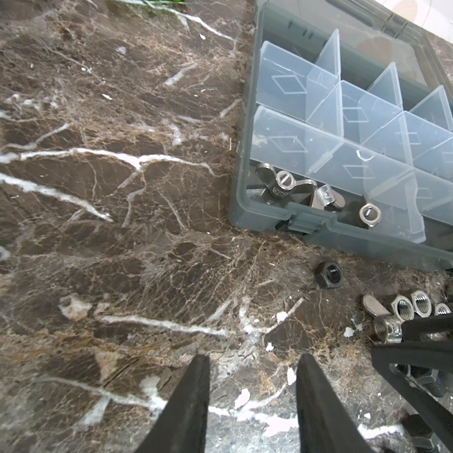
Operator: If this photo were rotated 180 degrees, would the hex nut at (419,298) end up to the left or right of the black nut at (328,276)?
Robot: Left.
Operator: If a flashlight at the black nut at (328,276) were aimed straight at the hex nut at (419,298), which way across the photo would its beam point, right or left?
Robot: Right.
